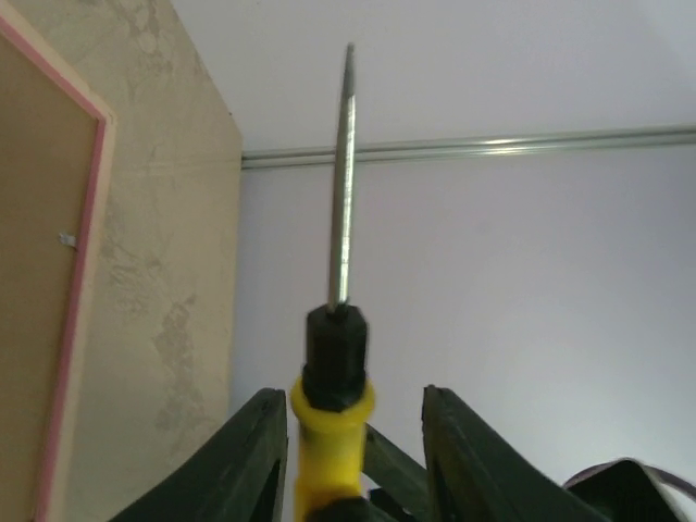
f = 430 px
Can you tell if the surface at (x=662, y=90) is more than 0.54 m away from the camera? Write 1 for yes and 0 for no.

1

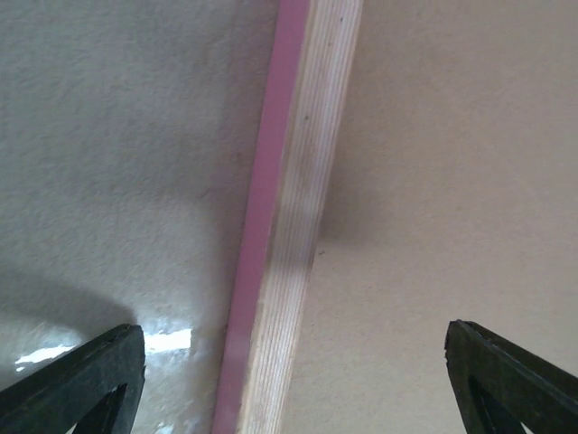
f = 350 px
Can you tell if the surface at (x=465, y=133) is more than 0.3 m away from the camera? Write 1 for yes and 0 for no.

0

